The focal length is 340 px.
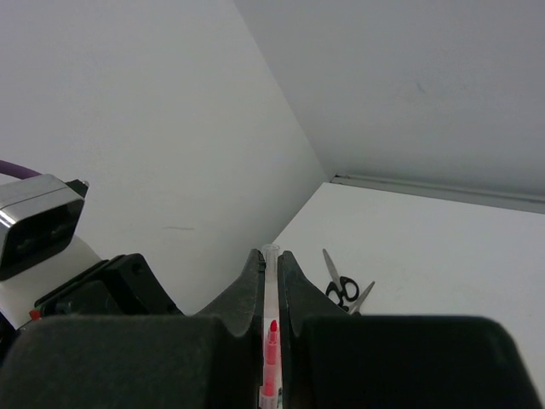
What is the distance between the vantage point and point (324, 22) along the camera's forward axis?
0.65 m

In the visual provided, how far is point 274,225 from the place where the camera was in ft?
3.10

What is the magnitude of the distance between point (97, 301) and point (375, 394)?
0.18 m

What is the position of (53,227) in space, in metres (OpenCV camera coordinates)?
(-0.113, 0.011, 0.168)

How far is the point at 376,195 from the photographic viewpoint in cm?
76.8

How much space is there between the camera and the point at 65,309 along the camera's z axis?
16.3 centimetres

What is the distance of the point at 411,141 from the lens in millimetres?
712

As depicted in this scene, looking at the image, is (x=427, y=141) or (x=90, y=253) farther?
(x=427, y=141)

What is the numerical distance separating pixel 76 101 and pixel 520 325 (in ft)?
2.60

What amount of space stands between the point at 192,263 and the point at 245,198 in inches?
8.29

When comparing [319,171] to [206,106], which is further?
[319,171]

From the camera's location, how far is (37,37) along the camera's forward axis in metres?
0.56

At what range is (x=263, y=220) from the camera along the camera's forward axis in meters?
0.92

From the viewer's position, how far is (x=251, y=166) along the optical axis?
0.87 m

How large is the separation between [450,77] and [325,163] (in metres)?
0.47

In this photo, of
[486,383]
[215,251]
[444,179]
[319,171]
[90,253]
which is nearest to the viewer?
[486,383]

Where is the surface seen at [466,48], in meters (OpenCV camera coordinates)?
(0.293, -0.244, 0.513)
